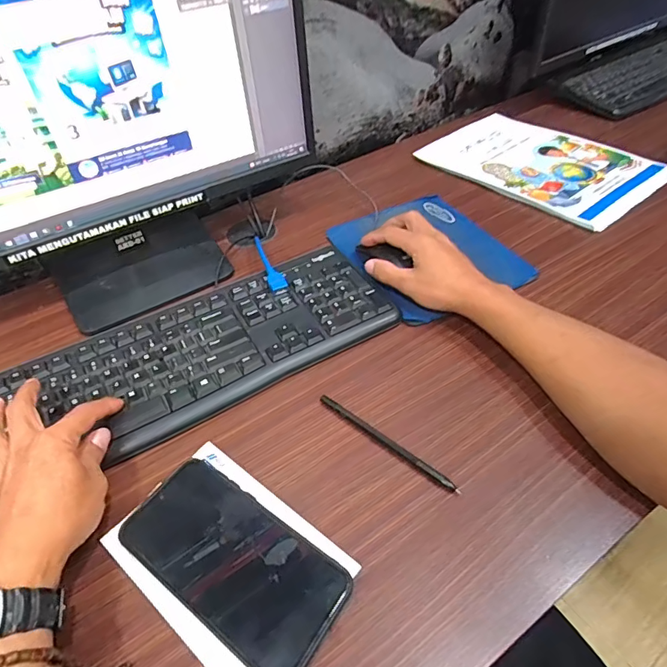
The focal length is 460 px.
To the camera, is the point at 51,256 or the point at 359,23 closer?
the point at 51,256

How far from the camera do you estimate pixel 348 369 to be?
17.28 inches

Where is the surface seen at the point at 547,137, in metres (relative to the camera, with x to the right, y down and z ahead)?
(0.345, -0.316, 0.761)

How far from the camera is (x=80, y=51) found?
0.407 m

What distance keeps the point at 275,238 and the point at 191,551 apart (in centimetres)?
43.3

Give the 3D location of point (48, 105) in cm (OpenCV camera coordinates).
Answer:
(-26.2, -20.9, 41.6)

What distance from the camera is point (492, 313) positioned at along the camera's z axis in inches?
17.01

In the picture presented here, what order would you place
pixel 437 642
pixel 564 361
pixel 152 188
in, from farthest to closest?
pixel 152 188 → pixel 564 361 → pixel 437 642

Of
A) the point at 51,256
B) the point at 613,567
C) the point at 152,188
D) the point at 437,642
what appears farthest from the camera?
the point at 613,567

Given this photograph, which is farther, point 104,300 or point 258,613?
point 104,300

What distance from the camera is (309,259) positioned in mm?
544

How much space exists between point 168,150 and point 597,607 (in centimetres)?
116.5

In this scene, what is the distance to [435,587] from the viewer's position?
1.016 feet

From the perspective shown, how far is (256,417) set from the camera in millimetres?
408

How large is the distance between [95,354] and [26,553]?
21.9 centimetres

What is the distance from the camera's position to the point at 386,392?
42.4 centimetres

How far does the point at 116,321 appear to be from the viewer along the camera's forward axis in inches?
19.98

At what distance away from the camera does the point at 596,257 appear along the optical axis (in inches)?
20.66

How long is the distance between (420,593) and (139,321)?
366mm

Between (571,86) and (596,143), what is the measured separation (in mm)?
196

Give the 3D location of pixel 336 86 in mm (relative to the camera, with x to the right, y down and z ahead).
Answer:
(3, -376, 708)

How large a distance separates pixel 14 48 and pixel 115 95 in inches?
3.24

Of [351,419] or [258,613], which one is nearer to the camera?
[258,613]
